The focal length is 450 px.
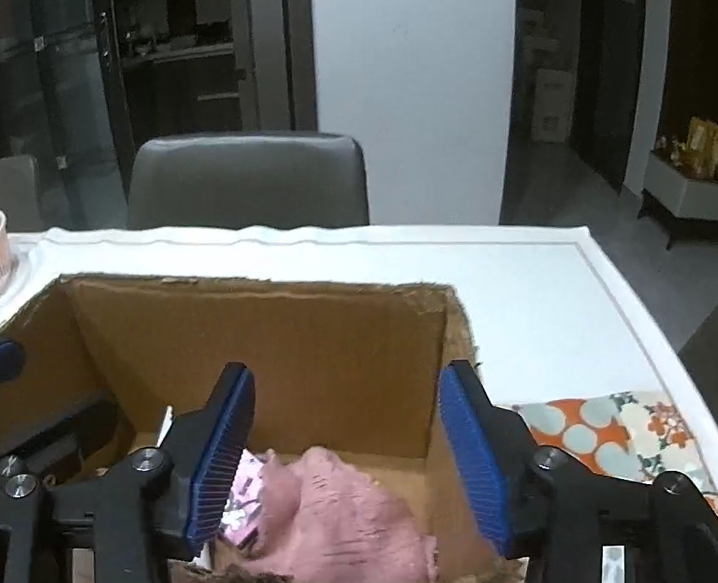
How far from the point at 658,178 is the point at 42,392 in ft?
8.114

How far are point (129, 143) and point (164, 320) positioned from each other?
4.925 feet

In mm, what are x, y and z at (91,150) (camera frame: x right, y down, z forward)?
(-1045, -532, 1478)

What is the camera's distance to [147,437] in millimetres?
300

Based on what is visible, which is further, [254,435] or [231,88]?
[231,88]

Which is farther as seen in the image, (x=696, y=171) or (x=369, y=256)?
(x=696, y=171)

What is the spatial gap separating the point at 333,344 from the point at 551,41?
355.2 cm

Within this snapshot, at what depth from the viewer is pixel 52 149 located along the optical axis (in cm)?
145.8

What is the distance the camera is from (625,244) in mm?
1922

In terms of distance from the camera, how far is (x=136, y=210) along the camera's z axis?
2.026ft

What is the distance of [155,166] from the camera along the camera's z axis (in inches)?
23.83

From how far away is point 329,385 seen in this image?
0.252m

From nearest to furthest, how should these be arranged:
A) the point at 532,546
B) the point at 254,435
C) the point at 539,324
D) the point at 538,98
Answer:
the point at 532,546, the point at 254,435, the point at 539,324, the point at 538,98

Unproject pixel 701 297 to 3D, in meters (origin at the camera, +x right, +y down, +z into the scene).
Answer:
(1.479, 0.063, 1.546)

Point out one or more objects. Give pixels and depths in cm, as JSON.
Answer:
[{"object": "pink towel", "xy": [339, 518], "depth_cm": 23.1}, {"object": "table", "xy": [543, 291], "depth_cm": 45.7}]

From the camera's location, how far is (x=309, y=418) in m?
0.270

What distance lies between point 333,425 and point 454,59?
118.1 cm

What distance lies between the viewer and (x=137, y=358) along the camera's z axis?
0.254 metres
